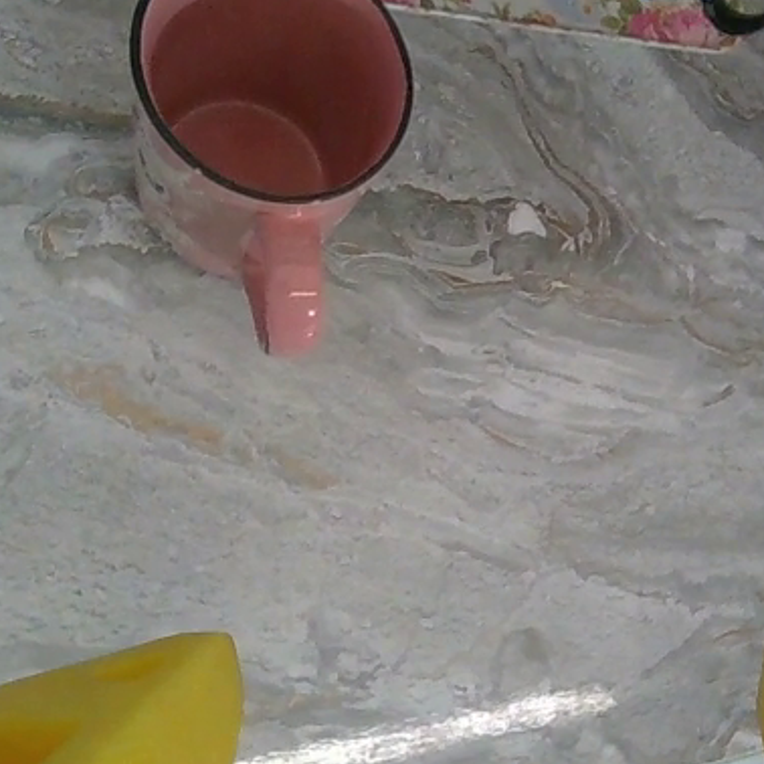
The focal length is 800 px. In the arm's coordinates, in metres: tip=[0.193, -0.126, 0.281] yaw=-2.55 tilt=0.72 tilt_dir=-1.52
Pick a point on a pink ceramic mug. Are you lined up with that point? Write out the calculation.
Pink ceramic mug: at (269, 63)
Where the gripper would land if lowered vertically: (243, 549)
Error right in the picture ≈ -0.003 m
Error up in the picture ≈ 0.194 m
Picture right, in the arm's axes = (cos(yaw), sin(yaw)) = (cos(-2.55), sin(-2.55)) = (-0.830, -0.558)
Picture up, in the arm's axes = (-sin(yaw), cos(yaw)) = (0.558, -0.830)
Move = error right × picture right + error up × picture up = -0.003 × (-0.830, -0.558) + 0.194 × (0.558, -0.830) = (0.111, -0.159) m
Goal = tip + move = (0.193, -0.126) + (0.111, -0.159) = (0.304, -0.285) m
Length of the move = √(0.111² + (-0.159)²) = 0.194 m
Lined up (within 0.02 m)? 0.194 ≥ 0.02, so no
